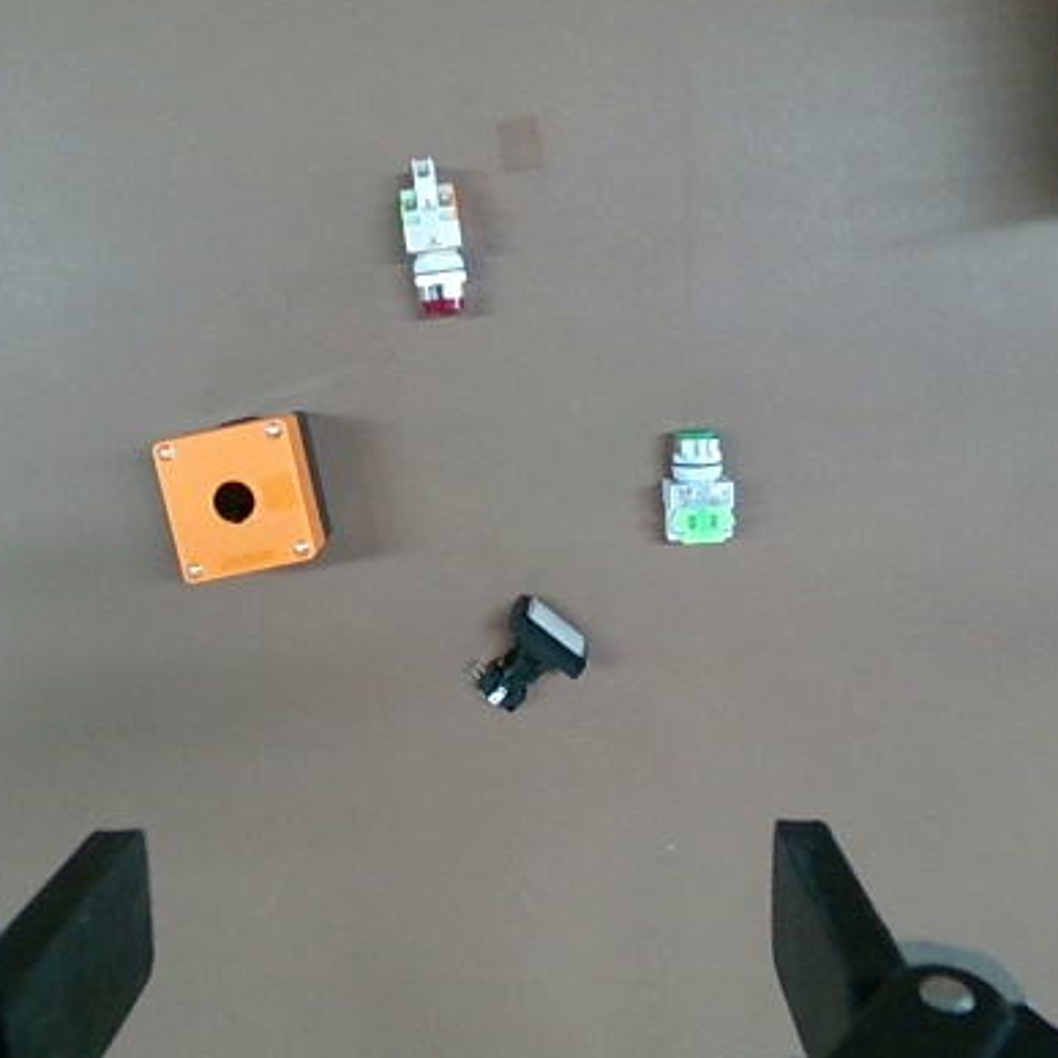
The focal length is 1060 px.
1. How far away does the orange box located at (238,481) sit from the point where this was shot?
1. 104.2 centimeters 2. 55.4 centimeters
2. 55.4 centimeters
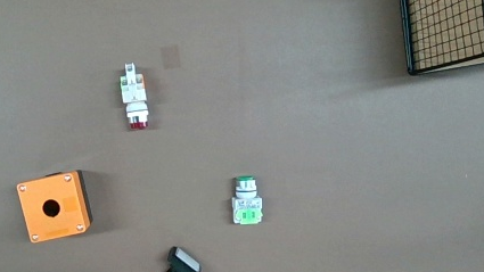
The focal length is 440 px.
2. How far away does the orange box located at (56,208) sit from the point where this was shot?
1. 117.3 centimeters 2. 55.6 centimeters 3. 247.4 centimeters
2. 55.6 centimeters
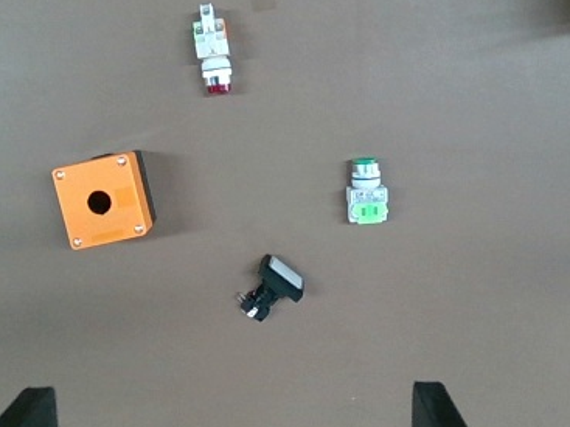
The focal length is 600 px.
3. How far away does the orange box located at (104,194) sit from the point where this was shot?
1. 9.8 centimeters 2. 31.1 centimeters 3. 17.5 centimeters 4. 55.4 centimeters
4. 55.4 centimeters
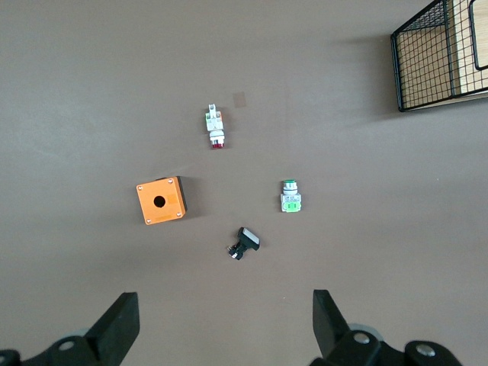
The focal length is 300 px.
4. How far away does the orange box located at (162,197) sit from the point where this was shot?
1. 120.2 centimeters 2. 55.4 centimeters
2. 55.4 centimeters
